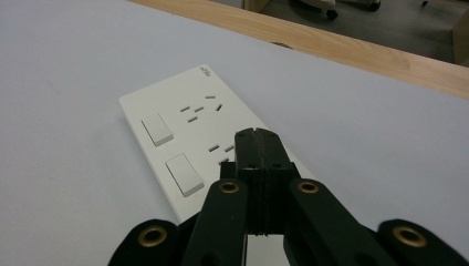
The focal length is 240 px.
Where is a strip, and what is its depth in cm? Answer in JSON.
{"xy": [183, 128], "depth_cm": 17.7}
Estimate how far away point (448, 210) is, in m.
0.166
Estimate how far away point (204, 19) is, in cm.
36.0
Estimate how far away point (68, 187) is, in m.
0.174
